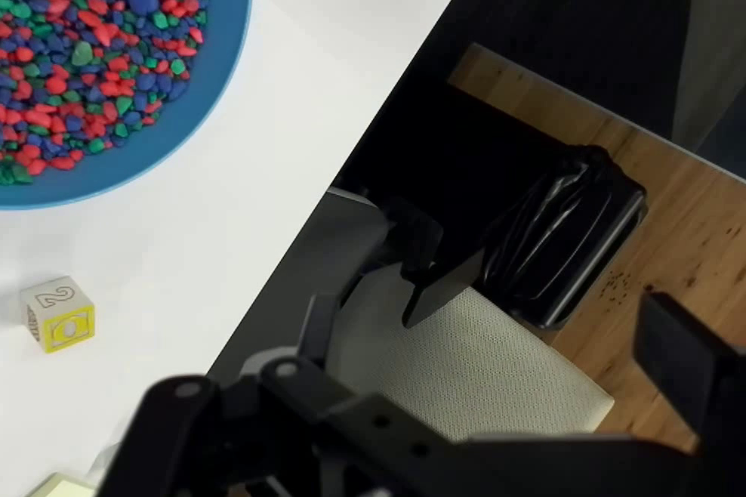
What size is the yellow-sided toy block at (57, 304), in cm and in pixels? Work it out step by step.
True size ≈ 4.3 cm
Opposite edges: (50, 282), (70, 345)
Apparent size = √((70 − 50)² + (345 − 282)²) = 66 px
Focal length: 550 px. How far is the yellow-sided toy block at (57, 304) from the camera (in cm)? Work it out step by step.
Depth = focal length × true size / apparent size = 550 × 4.3 / 66 = 35.8 cm
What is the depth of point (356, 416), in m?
0.093
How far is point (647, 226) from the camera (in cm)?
172.0
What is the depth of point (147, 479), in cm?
8.5
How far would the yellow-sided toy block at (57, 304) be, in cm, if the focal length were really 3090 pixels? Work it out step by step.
Depth = focal length × true size / apparent size = 3090 × 4.3 / 66 = 201.3 cm
